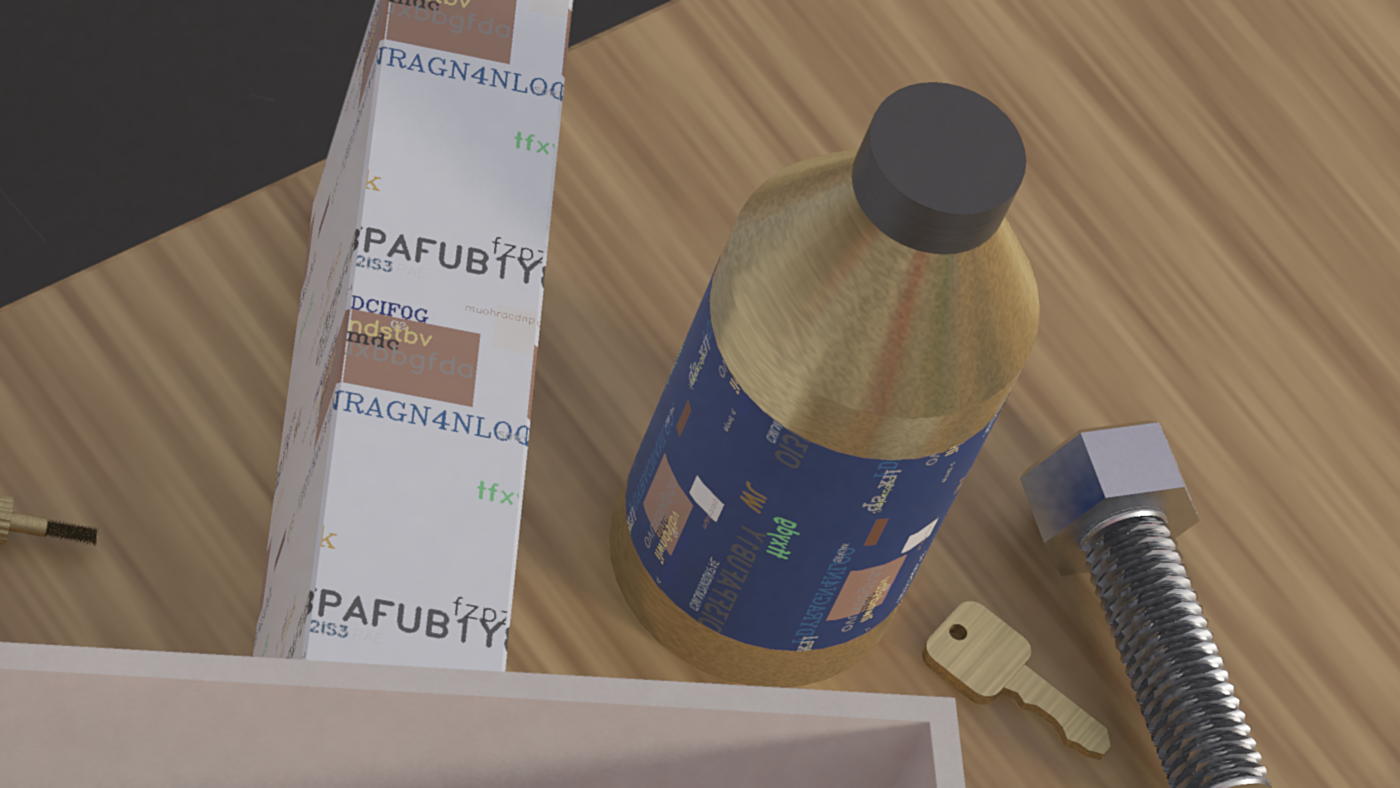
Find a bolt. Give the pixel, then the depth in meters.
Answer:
(1146, 593), 1.074 meters

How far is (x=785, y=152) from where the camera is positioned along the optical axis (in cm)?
114.4

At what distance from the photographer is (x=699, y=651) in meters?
1.06

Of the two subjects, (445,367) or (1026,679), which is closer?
(445,367)

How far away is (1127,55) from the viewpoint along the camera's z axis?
3.880 feet

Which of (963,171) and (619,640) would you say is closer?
(963,171)

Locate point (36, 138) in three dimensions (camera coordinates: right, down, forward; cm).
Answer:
(-27.4, -10.5, 216.3)

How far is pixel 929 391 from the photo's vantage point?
0.98m

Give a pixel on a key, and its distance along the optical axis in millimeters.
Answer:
[1006, 673], 1077 millimeters

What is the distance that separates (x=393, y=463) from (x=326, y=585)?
30 millimetres

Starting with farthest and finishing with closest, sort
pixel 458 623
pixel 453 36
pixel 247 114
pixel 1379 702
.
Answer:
pixel 247 114, pixel 1379 702, pixel 453 36, pixel 458 623

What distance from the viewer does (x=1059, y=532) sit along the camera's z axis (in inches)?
42.56

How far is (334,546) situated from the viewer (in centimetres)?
95.3

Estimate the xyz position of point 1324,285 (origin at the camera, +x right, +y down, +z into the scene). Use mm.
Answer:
(138, -24, 1159)

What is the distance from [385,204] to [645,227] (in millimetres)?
134

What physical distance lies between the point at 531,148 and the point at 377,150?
31 millimetres

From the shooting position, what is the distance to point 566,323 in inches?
43.47

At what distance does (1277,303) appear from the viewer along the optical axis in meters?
1.15

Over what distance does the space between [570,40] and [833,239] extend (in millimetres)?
1290
